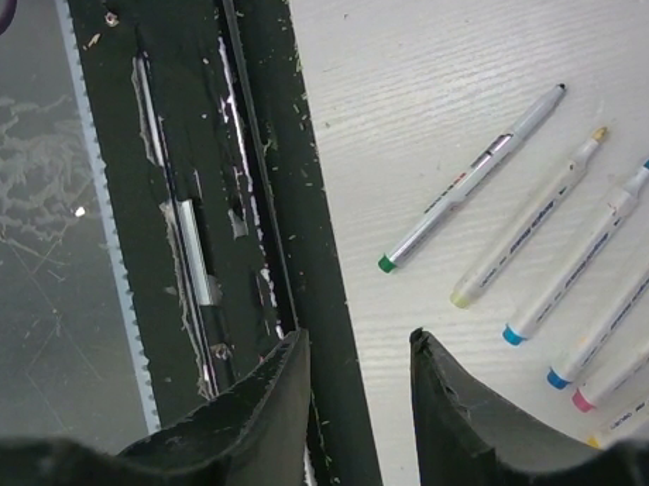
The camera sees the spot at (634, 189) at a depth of twenty-five centimetres.
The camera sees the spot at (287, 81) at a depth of thirty-four centimetres.
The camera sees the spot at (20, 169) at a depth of forty-three centimetres.
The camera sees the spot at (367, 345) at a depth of thirty-two centimetres.
